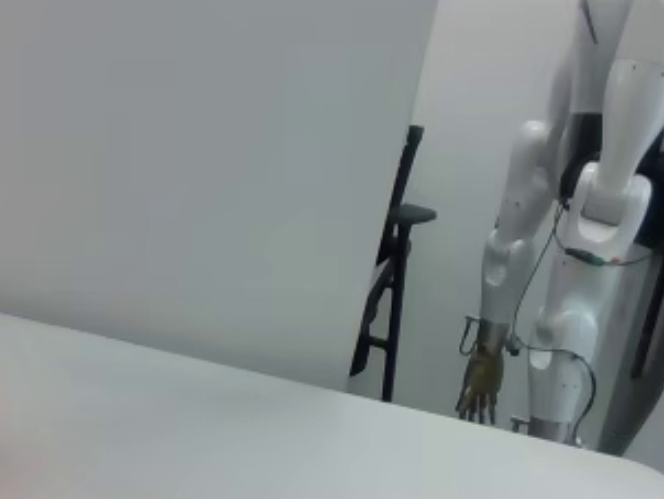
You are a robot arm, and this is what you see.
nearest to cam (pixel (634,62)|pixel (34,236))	Pixel (34,236).
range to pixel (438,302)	9.3 feet.
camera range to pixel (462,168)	9.1 feet.
